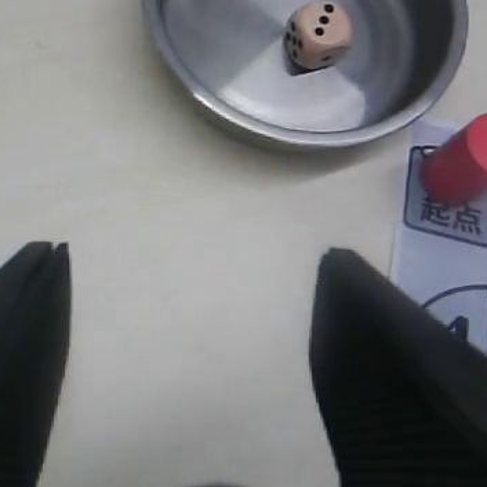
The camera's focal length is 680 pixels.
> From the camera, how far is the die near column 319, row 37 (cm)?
That's 37.2 cm.
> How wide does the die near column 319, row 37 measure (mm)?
My estimate is 40 mm.
